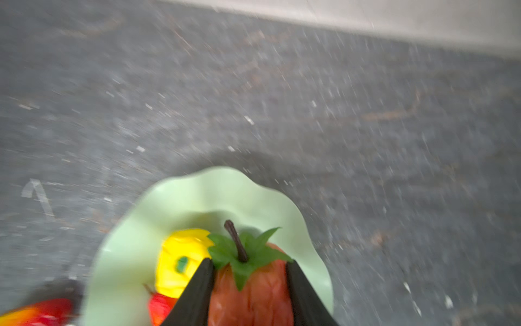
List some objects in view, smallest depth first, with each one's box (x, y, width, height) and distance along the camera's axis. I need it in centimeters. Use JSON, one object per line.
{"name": "light green bowl", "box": [82, 167, 251, 159], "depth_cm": 18.3}
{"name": "yellow bell pepper", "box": [155, 229, 59, 70], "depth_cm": 18.3}
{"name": "red chili pepper", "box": [148, 293, 29, 33], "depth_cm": 19.2}

